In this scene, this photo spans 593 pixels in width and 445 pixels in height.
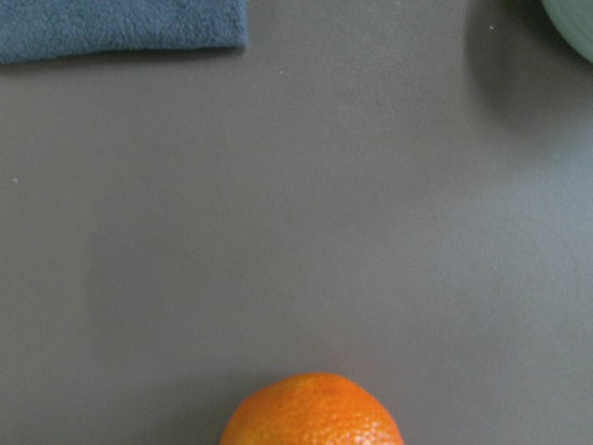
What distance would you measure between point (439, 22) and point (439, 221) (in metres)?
0.10

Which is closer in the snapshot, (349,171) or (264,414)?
(264,414)

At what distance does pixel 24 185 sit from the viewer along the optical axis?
19.3cm

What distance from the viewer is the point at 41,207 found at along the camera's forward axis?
19.2 cm

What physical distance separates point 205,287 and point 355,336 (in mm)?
70

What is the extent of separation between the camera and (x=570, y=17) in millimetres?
170

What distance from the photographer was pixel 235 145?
0.648 feet

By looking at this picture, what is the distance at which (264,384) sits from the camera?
18.8cm

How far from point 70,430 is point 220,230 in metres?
0.11

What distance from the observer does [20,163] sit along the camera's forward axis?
193 mm

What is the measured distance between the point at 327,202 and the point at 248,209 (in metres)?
0.04

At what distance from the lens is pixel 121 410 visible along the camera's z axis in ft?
0.61

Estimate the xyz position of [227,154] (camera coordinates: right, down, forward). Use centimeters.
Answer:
(-3.2, -3.1, 19.7)

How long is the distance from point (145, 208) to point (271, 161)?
61 millimetres

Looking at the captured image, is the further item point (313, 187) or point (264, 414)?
point (313, 187)

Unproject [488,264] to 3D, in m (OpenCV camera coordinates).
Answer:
(0.087, 0.020, 0.196)

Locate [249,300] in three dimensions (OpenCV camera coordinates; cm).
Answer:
(-2.1, 3.6, 19.1)

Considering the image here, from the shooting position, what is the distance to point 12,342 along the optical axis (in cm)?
18.6

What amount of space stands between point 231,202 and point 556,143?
6.12 inches

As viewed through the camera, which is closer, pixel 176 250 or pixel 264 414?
pixel 264 414

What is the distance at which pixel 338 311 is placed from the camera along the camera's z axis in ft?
0.63
